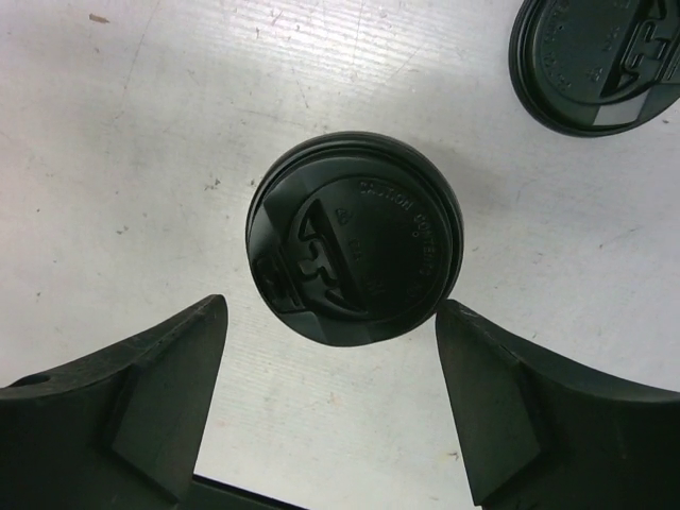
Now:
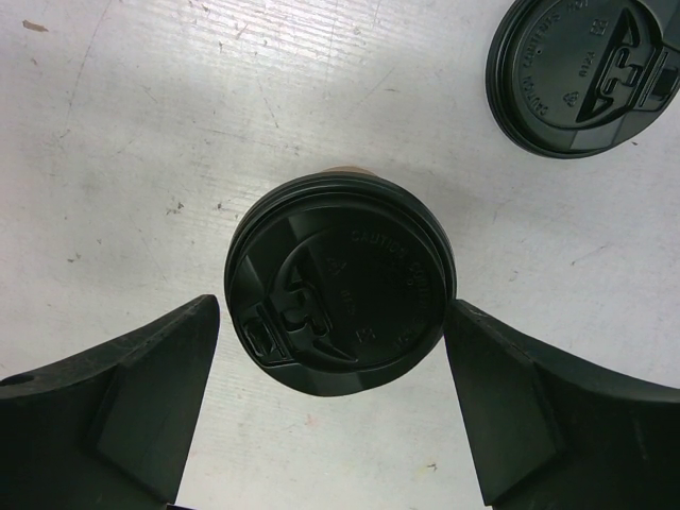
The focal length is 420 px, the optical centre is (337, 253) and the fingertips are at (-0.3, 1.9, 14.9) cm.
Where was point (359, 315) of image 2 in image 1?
[369, 267]
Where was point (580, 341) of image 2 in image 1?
[610, 329]
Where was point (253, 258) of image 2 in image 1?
[268, 208]
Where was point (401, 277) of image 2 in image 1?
[407, 229]
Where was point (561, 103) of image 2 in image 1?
[584, 79]
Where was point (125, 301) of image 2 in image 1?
[165, 272]
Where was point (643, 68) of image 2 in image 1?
[670, 41]
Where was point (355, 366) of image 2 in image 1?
[364, 317]
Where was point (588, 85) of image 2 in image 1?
[612, 60]
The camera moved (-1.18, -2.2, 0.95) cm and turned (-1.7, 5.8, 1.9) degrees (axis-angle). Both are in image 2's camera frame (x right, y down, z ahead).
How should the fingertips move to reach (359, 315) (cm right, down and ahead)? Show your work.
In image 1: (369, 267)
Lens distortion: small
Corrected for the turn = (369, 267) rotated by (1.7, -5.8, -1.9) degrees = (327, 254)
Disparity in y = 254 − 315 = -61 px
Pixels from centre = 254 − 253 = 1 px
Depth = (focal length × move down − pixels from centre × move ahead) ÷ disparity = (420 × (-2.2) − 1 × 0.95) ÷ (-61) = (-924 − 0.95) ÷ (-61) = -924.95 ÷ (-61) = 15.2 cm
Right of the camera = (x − centre x) × depth ÷ focal length = (359 − 337) × 15.2 ÷ 420 = 0.8 cm
Down from the camera = (y − centre y) × depth ÷ focal length = (315 − 253) × 15.2 ÷ 420 = 2.2 cm
Offset = (right, down, depth) − fingertips = (0.8, 2.2, 15.2) − (-0.3, 1.9, 14.9) = (1.1, 0.3, 0.3) cm
If I closed now, would that point be between the fingertips? yes
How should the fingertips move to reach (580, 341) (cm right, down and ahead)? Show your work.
In image 1: (610, 329)
Lens distortion: small
Corrected for the turn = (610, 329) rotated by (1.7, -5.8, -1.9) degrees = (554, 304)
Disparity in y = 304 − 341 = -37 px
Pixels from centre = 304 − 253 = 51 px
Depth = (focal length × move down − pixels from centre × move ahead) ÷ disparity = (420 × (-2.2) − 51 × 0.95) ÷ (-37) = (-924 − 48.45) ÷ (-37) = -972.45 ÷ (-37) = 26.3 cm
Right of the camera ≈ 15.4 cm
Down from the camera ≈ 5.6 cm
Offset = (right, down, depth) − fingertips = (15.4, 5.6, 26.3) − (-0.3, 1.9, 14.9) = (15.7, 3.7, 11.4) cm
If I closed now, would that point be between the fingertips? no
